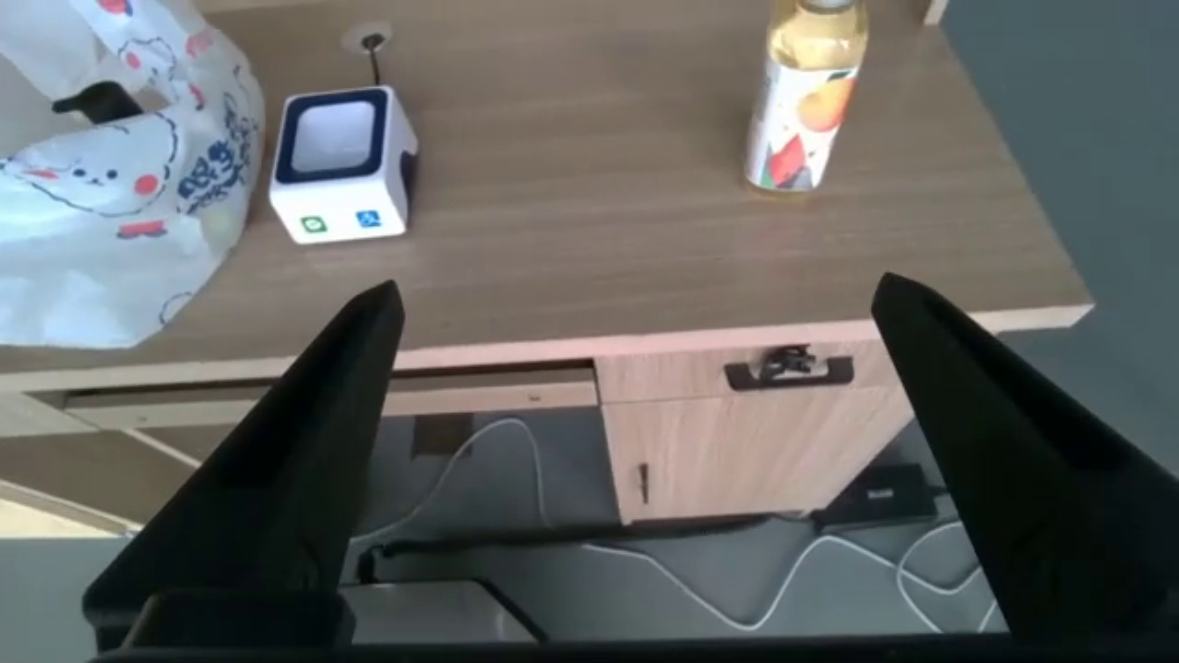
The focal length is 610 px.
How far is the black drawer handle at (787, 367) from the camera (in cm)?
49.5
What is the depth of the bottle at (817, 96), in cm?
40.7
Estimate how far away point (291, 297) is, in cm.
47.3
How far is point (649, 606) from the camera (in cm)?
99.0
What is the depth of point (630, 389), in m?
0.539
